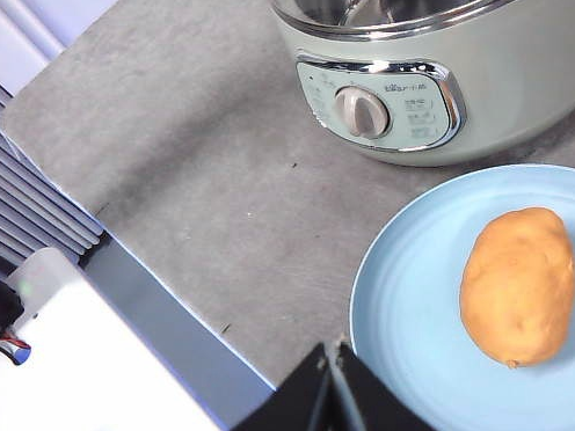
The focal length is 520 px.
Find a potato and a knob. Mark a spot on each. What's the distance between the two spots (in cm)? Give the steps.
Potato: at (516, 297), depth ~ 27.7 cm
Knob: at (362, 111), depth ~ 34.2 cm
Difference across the image ~ 14.0 cm
Depth difference = 34.2 - 27.7 = 6.5 cm
Total distance = sqrt(difference across the image**2 + depth difference**2) = sqrt(14.0**2 + 6.5**2) = 15.4 cm
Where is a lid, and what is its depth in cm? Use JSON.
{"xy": [354, 8], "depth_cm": 40.2}
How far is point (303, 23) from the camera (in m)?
0.334
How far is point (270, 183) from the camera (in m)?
0.466
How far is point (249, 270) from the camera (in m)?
0.424
